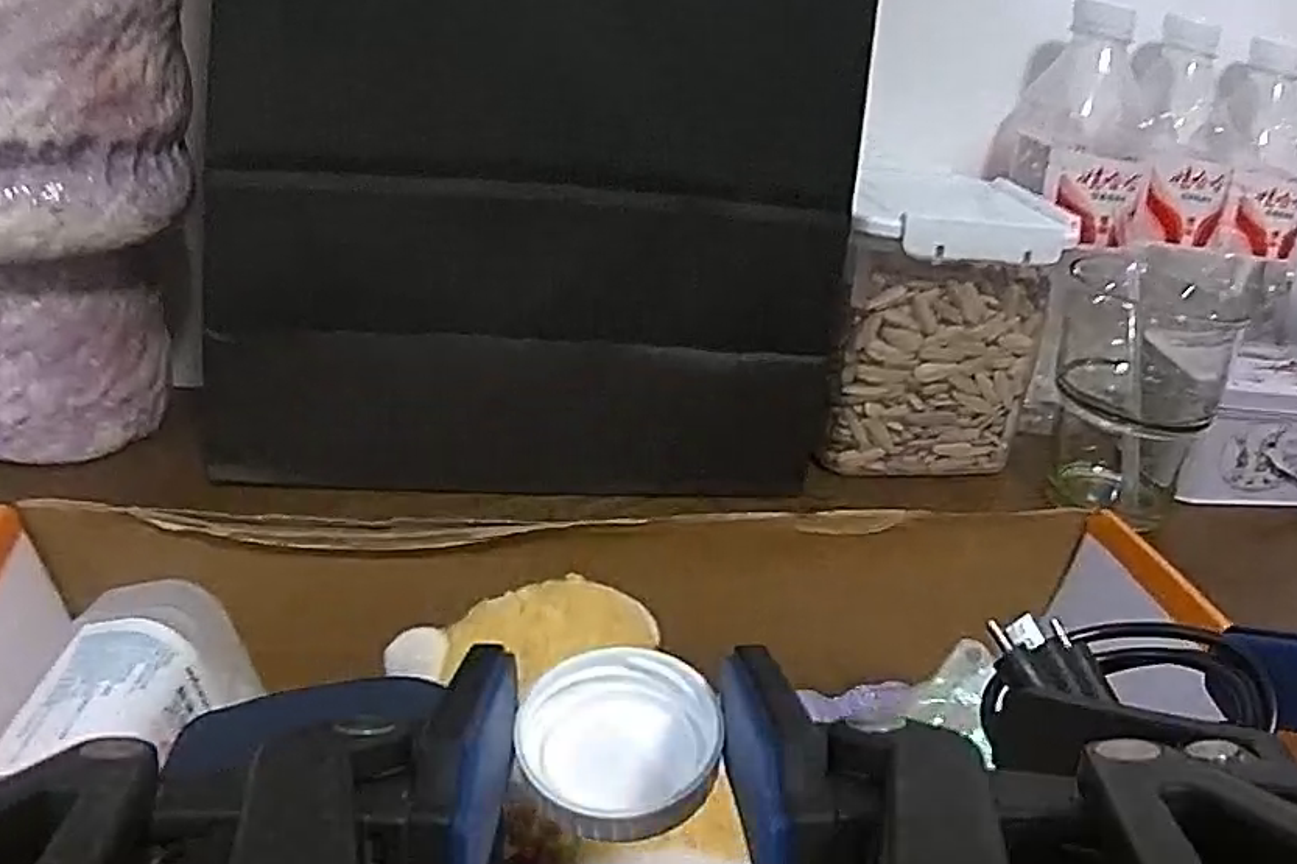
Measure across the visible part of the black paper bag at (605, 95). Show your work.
True span ≈ 24.9 cm
Edges: (208, 64), (862, 116)
Span in pixels = √((862 - 208)² + (116 - 64)²) = 656 px
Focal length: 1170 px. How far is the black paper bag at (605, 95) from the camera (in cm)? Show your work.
Depth = focal length · true span / span in pixels = 1170 · 24.9 / 656 = 44.4 cm
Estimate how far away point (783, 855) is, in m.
0.096
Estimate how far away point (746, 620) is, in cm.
33.6
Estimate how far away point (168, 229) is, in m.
0.445
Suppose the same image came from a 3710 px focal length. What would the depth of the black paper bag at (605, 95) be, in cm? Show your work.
Depth = focal length · true span / span in pixels = 3710 · 24.9 / 656 = 140.8 cm
